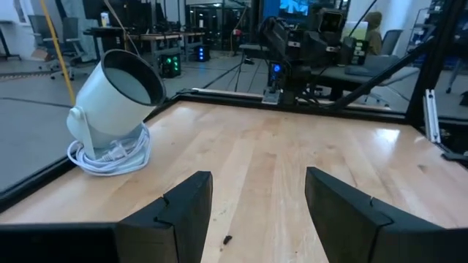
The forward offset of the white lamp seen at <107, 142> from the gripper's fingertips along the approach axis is 28 centimeters.
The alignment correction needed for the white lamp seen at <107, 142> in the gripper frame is 23 centimeters left and 10 centimeters down.
